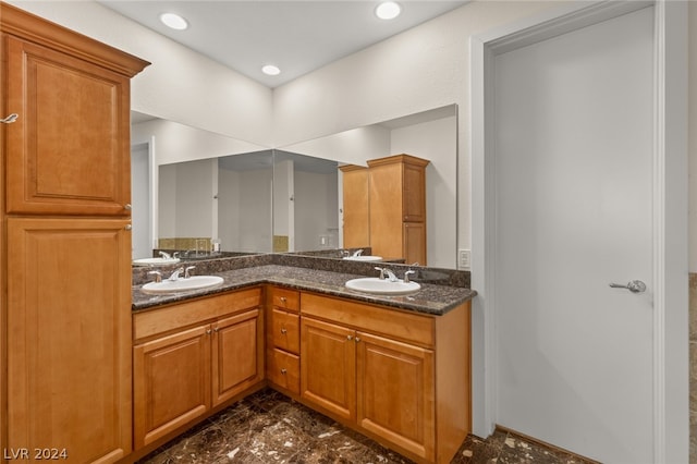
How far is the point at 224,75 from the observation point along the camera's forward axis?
2.77 meters

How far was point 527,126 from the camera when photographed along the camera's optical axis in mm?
1861

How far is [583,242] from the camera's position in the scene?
1.71 meters

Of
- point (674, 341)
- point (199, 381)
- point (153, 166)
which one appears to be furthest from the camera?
point (153, 166)

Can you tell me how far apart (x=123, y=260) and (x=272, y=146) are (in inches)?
75.6

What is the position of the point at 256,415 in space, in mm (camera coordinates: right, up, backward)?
(-597, -1191, -2068)

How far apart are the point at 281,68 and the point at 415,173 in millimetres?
1601

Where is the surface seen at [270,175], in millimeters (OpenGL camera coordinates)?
(-750, 540, -3070)

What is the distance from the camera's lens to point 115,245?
5.03 ft

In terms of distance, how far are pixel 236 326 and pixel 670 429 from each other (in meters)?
2.30

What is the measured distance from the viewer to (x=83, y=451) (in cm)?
143

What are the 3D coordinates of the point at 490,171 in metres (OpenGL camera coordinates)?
(0.86, 0.37, -1.93)

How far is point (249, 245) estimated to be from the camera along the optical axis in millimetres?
2945

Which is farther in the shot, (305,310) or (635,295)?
(305,310)

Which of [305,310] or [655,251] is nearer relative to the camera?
[655,251]

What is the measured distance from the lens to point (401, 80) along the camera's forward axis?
2.25 m

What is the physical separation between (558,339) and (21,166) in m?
2.66

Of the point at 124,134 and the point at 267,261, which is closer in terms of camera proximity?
the point at 124,134

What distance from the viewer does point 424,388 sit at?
1.57m

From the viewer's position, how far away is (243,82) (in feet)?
9.57

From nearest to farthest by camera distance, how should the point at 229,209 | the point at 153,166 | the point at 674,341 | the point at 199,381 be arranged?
the point at 674,341, the point at 199,381, the point at 153,166, the point at 229,209

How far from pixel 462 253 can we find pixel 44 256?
81.2 inches

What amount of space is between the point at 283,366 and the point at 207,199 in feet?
4.87
